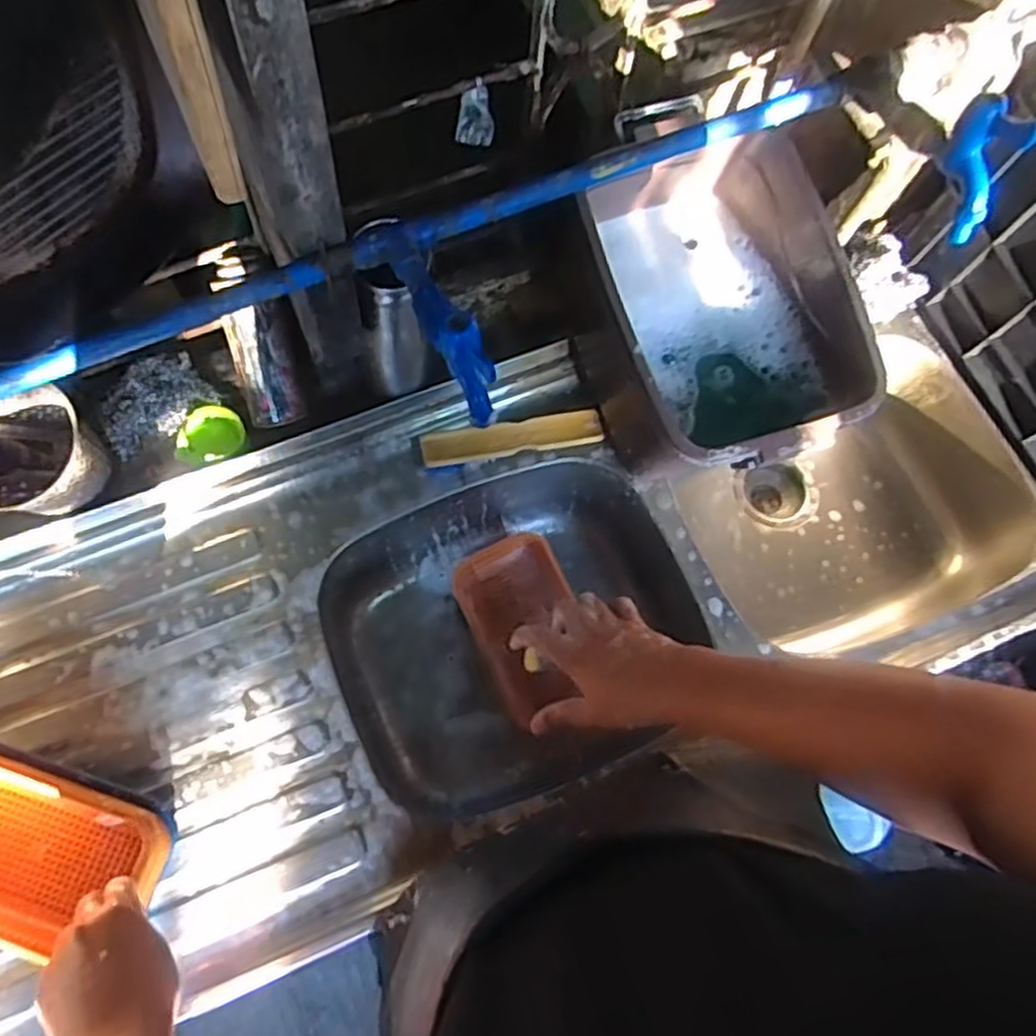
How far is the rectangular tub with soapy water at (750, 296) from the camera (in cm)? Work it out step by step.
Edge pixels: (670, 163), (767, 455)
Actual size ≈ 32.0 cm
Size in the image = √((767 - 670)² + (455 - 163)²) = 308 px
Focal length ≈ 760 px
Depth = focal length · actual size / size in the image = 760 · 32.0 / 308 = 79.0 cm
